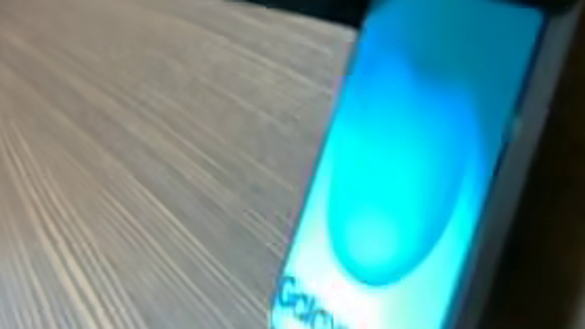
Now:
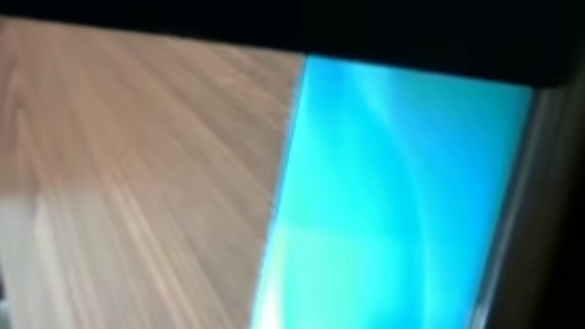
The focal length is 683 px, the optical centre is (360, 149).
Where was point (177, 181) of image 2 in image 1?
[127, 248]
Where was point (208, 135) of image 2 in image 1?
[168, 215]
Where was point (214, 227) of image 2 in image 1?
[163, 288]
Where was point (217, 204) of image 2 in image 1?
[168, 270]
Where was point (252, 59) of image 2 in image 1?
[220, 166]
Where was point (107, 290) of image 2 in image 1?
out of view
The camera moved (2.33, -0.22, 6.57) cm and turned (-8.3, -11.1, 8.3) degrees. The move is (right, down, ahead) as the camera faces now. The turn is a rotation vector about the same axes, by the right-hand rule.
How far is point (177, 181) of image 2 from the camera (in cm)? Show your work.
Same point in image 1: (127, 248)
Lens distortion: small
Without the rotation = (127, 248) rotated by (8.3, 11.1, -8.3) degrees = (278, 168)
Parallax in x = 278 - 177 = 101 px
Pixels from centre = 278 - 360 = -82 px
Depth = (focal length * move right - pixels from centre * move ahead) / parallax = (683 * 2.33 - (-82) * 6.57) / 101 = (1591.39 - (-538.74)) / 101 = 2130.13 / 101 = 21.1 cm
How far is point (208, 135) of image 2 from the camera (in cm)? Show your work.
Same point in image 1: (168, 215)
Lens distortion: small
Without the rotation = (168, 215) rotated by (8.3, 11.1, -8.3) degrees = (309, 132)
Parallax in x = 309 - 208 = 101 px
Pixels from centre = 309 - 360 = -51 px
Depth = (focal length * move right - pixels from centre * move ahead) / parallax = (683 * 2.33 - (-51) * 6.57) / 101 = (1591.39 - (-335.07)) / 101 = 1926.46 / 101 = 19.1 cm
